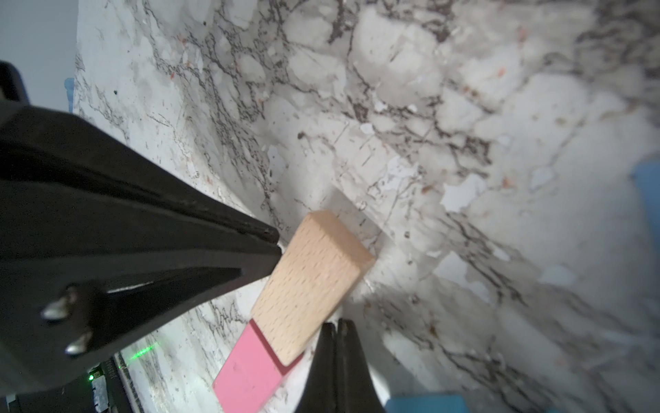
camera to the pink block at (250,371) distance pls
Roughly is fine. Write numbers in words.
eleven centimetres
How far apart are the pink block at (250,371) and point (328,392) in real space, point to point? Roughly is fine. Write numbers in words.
seven centimetres
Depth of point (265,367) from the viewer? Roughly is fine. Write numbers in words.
eleven centimetres
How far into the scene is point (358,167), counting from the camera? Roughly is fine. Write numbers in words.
nine centimetres
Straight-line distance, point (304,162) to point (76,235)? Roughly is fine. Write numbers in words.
seven centimetres
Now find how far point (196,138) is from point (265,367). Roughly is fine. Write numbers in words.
thirteen centimetres
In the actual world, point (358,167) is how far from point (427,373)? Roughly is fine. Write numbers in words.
seven centimetres
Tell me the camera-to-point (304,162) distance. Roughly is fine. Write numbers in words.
eleven centimetres
